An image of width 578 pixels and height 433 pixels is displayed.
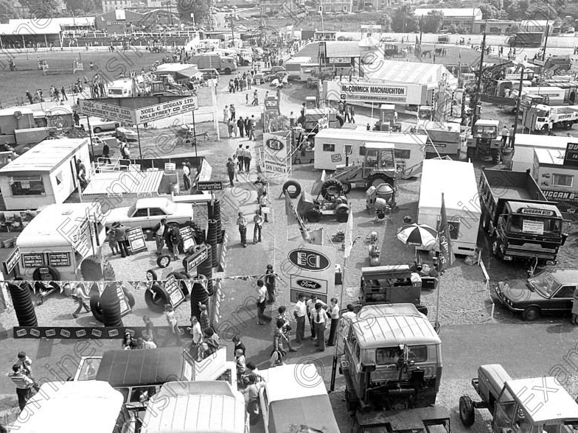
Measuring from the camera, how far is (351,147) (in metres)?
25.6

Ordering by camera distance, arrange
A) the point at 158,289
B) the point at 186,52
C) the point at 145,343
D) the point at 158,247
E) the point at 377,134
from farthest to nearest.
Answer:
1. the point at 186,52
2. the point at 377,134
3. the point at 158,247
4. the point at 158,289
5. the point at 145,343

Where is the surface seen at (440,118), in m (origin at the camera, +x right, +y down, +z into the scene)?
(10.38, -6.69, 35.65)

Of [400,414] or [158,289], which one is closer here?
[400,414]

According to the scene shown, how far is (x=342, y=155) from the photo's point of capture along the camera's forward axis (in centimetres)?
2593

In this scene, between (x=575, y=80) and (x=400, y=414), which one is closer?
(x=400, y=414)

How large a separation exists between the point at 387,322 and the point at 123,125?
101 feet

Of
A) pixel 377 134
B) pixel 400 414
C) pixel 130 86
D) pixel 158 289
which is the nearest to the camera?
pixel 400 414

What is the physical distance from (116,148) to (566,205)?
944 inches

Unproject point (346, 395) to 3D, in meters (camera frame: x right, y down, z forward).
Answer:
(1.18, 3.66, 10.67)

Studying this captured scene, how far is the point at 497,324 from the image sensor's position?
44.9 feet

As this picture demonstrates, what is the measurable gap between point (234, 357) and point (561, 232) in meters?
11.0

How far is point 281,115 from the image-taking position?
38.1 metres

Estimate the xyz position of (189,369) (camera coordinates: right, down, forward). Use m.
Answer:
(-2.00, 3.08, 10.54)

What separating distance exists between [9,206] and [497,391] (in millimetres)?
19748

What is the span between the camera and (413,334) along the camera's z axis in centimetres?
978

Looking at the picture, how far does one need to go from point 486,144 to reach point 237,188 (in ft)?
45.5

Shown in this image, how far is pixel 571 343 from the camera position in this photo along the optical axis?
12.8m

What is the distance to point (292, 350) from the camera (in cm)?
1288

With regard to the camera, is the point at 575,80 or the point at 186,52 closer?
the point at 575,80

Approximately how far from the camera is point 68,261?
16.0 meters

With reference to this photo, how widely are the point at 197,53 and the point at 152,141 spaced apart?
45.6 m

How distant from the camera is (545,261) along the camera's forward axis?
16.8 meters
